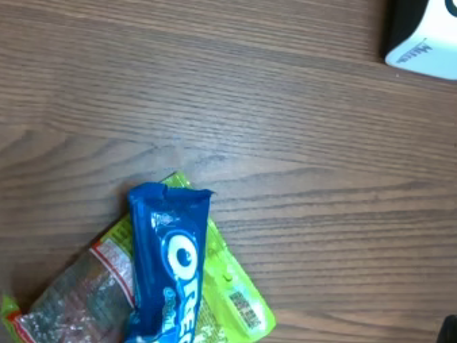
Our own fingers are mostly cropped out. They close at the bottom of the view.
(1) left or right of the gripper, the blue wrapper at <169, 209>?
Solution: Left
(2) Is the green packet at <66, 336> located at the right of the gripper, in this picture? Answer yes or no.
Solution: No
(3) How far is the green packet at <66, 336> beyond where the jaws currently end, along the gripper axis?
Solution: Approximately 14.7 centimetres
(4) How far does the TCP still need to travel forward to reach the level of the blue wrapper at <169, 209>?
Solution: Approximately 18.0 centimetres
